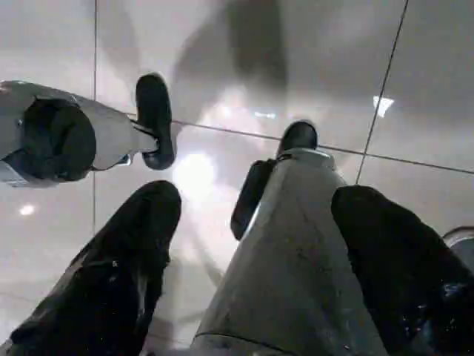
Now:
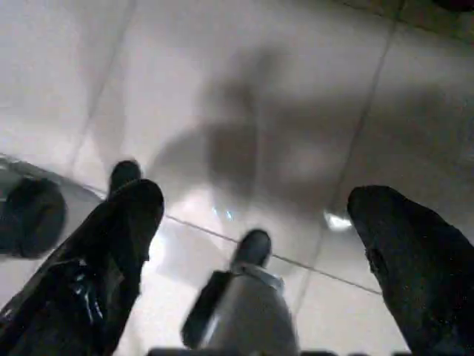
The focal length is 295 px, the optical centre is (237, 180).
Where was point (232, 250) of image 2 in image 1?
[277, 148]
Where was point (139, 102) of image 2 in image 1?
[142, 2]
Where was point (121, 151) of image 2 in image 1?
[139, 67]
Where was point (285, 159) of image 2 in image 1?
[322, 33]
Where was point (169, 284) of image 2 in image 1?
[218, 193]
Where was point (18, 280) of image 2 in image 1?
[84, 210]
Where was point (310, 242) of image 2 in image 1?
[361, 126]
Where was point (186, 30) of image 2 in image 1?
out of view
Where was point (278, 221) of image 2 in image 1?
[322, 109]
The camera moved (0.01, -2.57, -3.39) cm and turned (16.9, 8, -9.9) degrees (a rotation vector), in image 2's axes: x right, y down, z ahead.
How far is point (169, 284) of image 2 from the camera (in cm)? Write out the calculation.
Same point in image 1: (218, 193)
Lens distortion: small
With the camera's turn undone = (218, 193) rotated by (-16.9, -8, 9.9) degrees = (163, 277)
Parallax in y = 277 − 284 = -7 px, too small to triangulate
Depth ≈ 54.9 cm
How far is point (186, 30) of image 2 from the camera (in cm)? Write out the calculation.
Same point in image 1: out of view, so can't triangulate
Depth ≈ 56.2 cm
